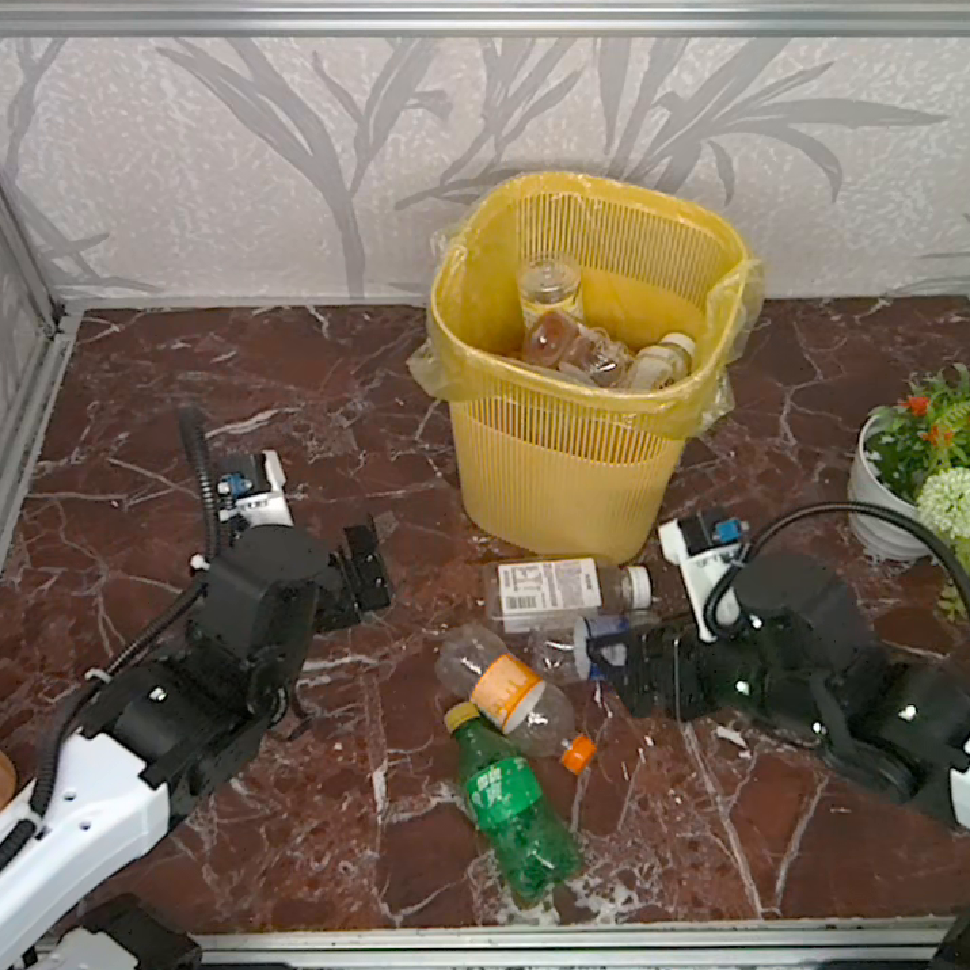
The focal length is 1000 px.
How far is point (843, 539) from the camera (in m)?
1.021
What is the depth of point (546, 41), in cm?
100.8
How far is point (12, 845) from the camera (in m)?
0.487
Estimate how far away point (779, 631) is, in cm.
61.7
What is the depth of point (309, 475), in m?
1.078
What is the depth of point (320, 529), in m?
1.033
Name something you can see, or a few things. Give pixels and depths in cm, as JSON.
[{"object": "orange white milk tea bottle", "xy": [660, 366], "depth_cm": 92.9}, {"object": "yellow slatted waste bin", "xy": [558, 461], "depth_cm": 84.3}, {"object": "green soda bottle", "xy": [540, 860], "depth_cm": 77.3}, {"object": "yellow plastic bin liner", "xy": [611, 291], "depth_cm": 99.9}]
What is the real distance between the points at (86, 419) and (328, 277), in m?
0.332
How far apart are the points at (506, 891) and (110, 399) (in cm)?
68.6
